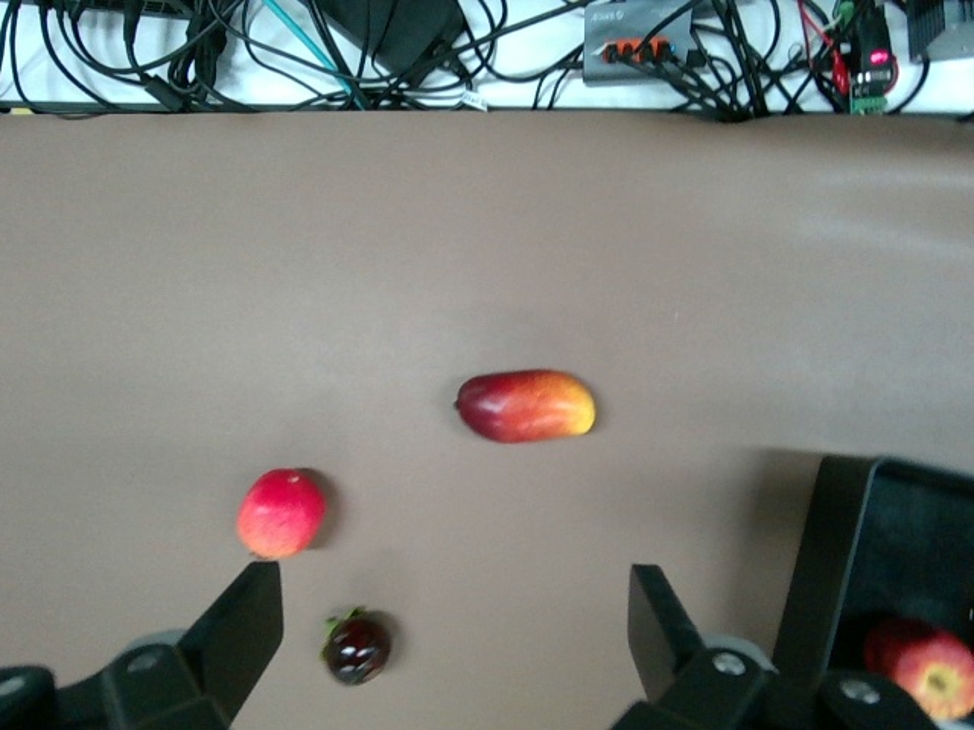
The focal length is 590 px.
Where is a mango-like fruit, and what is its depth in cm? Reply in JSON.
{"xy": [525, 405], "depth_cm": 50.5}
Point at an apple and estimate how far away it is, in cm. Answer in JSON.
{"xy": [932, 669], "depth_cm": 44.9}
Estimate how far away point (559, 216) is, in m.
0.558
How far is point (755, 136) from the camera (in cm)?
53.6
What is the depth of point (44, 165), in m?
0.624
